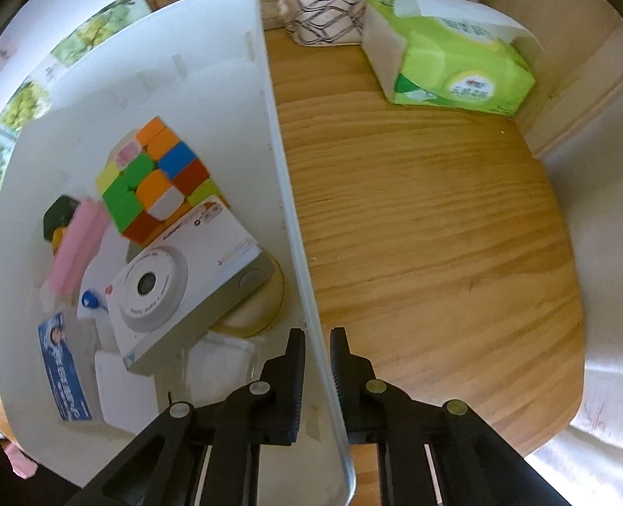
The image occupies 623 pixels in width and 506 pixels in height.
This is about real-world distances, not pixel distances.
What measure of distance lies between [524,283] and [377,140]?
7.12 inches

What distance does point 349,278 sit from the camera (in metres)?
0.183

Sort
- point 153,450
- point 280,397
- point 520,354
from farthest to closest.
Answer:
point 520,354 → point 280,397 → point 153,450

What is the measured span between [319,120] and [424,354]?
21.0 centimetres

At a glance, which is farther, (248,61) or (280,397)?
(248,61)

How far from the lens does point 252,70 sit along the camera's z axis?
0.207 m

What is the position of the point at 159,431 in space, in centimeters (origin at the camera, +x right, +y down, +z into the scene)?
(-4.6, 5.2, 5.5)

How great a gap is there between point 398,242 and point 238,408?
0.157 metres

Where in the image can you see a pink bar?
(77, 244)

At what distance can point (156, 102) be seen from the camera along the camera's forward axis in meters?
0.208

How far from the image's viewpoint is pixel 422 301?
0.578ft

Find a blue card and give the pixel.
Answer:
[64, 372]

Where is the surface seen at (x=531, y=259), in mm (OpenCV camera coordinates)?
(200, 3, 178)

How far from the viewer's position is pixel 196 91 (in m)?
0.207

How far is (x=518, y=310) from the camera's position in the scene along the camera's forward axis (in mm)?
170

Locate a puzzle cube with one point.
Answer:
[156, 180]

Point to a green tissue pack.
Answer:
(454, 57)

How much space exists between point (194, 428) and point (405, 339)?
15.0 cm

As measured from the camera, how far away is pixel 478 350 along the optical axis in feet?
0.542

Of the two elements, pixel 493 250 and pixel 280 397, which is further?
pixel 493 250

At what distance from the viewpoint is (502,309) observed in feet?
0.560
